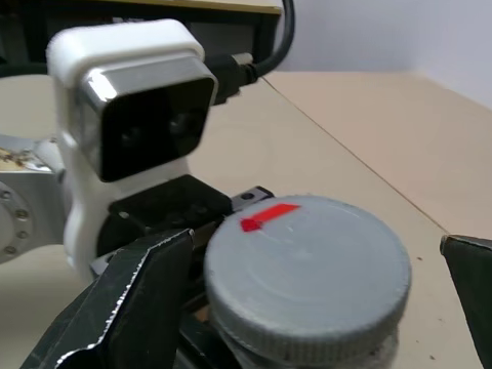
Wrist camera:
* **the grey ribbed lid measured width (cm):** 5
